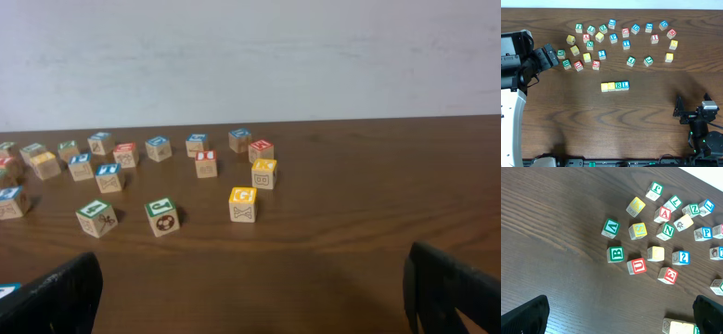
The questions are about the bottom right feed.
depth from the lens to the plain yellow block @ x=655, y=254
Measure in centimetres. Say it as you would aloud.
Thirty-four centimetres
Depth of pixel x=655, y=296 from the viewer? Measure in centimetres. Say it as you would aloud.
Thirty-five centimetres
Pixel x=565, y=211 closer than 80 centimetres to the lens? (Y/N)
Y
